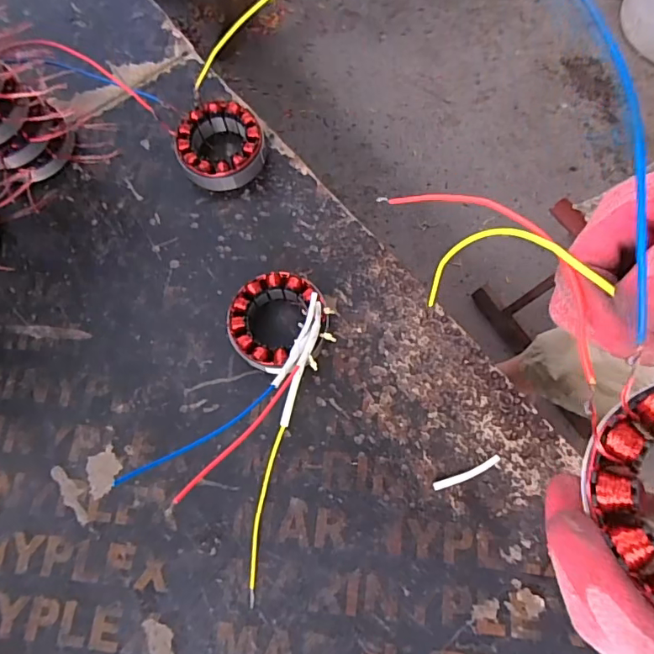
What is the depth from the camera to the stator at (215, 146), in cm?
50.1
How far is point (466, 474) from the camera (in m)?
0.414
